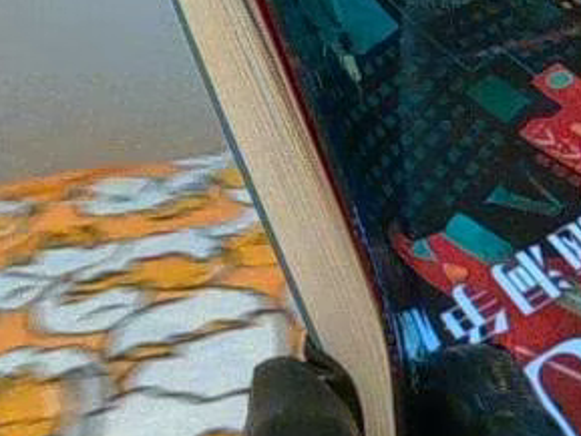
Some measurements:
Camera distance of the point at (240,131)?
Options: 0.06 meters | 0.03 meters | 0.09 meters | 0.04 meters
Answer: 0.09 meters
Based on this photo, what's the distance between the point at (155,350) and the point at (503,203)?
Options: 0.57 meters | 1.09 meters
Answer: 0.57 meters
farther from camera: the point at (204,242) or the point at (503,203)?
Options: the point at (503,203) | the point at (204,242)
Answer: the point at (204,242)
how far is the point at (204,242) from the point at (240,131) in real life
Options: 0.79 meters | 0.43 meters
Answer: 0.79 meters
